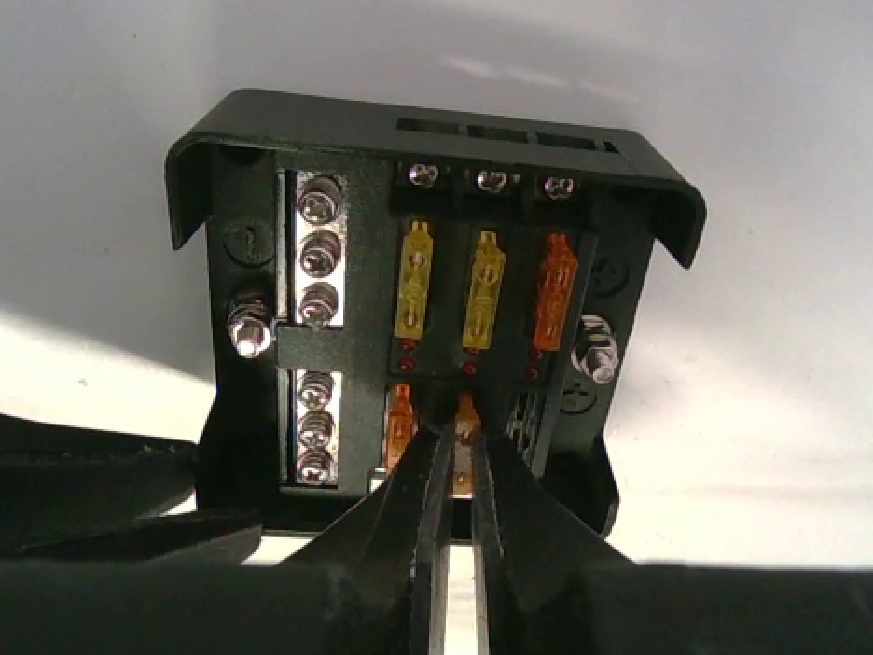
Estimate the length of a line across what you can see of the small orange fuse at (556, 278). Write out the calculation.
Real size ≈ 2.3 cm
Opposite edges: (540, 350), (566, 235)
Size in the image = √((566 − 540)² + (350 − 235)²) = 118 px
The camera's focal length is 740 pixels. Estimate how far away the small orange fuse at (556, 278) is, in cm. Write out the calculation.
Depth = focal length × real size ÷ size in the image = 740 × 2.3 ÷ 118 = 14.4 cm
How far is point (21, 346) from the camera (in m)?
0.16
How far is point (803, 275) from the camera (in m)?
0.16
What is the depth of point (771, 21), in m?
0.14
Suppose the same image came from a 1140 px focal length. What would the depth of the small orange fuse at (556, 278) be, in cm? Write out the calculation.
Depth = focal length × real size ÷ size in the image = 1140 × 2.3 ÷ 118 = 22.2 cm
